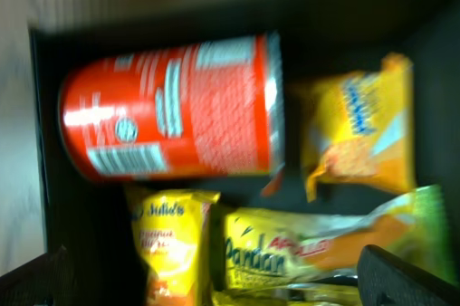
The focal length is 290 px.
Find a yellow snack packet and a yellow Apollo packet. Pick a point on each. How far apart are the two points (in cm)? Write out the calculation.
Yellow snack packet: at (276, 248), depth ~ 15.1 cm
Yellow Apollo packet: at (356, 127), depth ~ 14.3 cm
Difference across the image ~ 7.2 cm
Depth difference = 15.1 - 14.3 = 0.8 cm
Distance = sqrt(difference across the image**2 + depth difference**2) = sqrt(7.2**2 + 0.8**2) = 7.2 cm
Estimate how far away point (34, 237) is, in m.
0.221
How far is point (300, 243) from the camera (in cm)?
14.9
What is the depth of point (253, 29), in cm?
12.8
